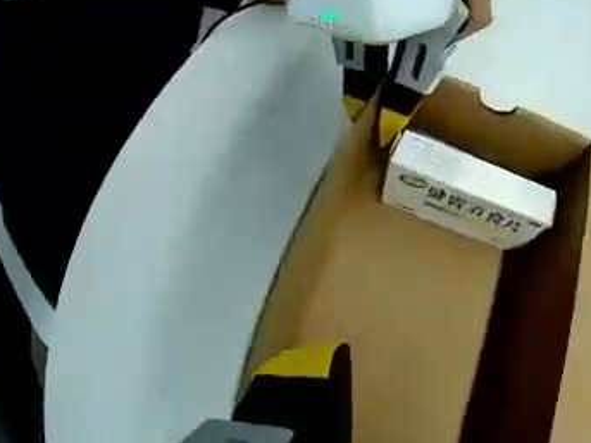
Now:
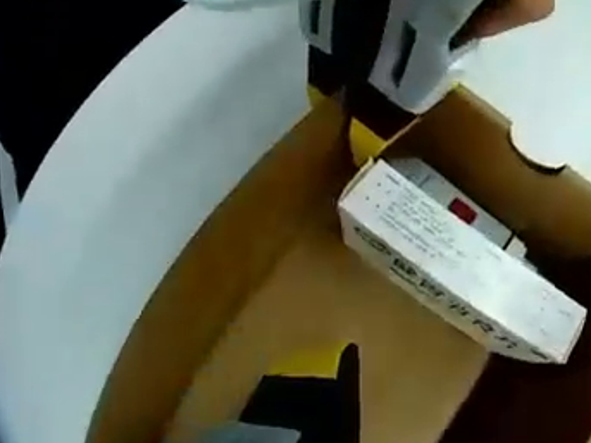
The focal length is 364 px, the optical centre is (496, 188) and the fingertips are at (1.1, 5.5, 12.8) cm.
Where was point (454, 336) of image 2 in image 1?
[476, 244]
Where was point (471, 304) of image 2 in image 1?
[485, 199]
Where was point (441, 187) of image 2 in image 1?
[440, 145]
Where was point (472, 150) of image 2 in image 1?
[456, 114]
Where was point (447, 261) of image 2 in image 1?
[464, 176]
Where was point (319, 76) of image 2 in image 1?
[352, 89]
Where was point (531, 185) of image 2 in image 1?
[497, 125]
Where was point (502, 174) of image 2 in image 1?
[478, 123]
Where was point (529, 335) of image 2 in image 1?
[526, 210]
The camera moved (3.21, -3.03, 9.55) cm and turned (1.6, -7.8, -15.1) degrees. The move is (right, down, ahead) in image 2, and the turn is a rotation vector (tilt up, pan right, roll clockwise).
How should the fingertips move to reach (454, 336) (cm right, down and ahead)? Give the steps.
In image 1: (476, 244)
Lens distortion: too large to triangulate
Depth by eye ≈ 18.9 cm
Right of the camera ≈ -2.3 cm
Down from the camera ≈ 8.3 cm
Offset = (right, down, depth) - fingertips = (-2.3, 8.3, 18.9) - (1.1, 5.5, 12.8) = (-3.4, 2.8, 6.1) cm
Between the fingers? no
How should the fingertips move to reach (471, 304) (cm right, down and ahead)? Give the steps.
In image 1: (485, 199)
Lens distortion: small
Corrected for the turn = (485, 199) rotated by (-1.6, 7.8, 15.1) degrees = (530, 212)
Disparity in y = 212 - 304 = -92 px
Pixels from centre = 212 - 188 = 24 px
Depth = (focal length × move down - pixels from centre × move ahead) / disparity = (364 × (-3.03) - 24 × 9.55) / (-92) = (-1102.92 - 229.2) / (-92) = -1332.12 / (-92) = 14.5 cm
Right of the camera ≈ -1.0 cm
Down from the camera ≈ 4.8 cm
Offset = (right, down, depth) - fingertips = (-1.0, 4.8, 14.5) - (1.1, 5.5, 12.8) = (-2.1, -0.7, 1.7) cm
Between the fingers? no
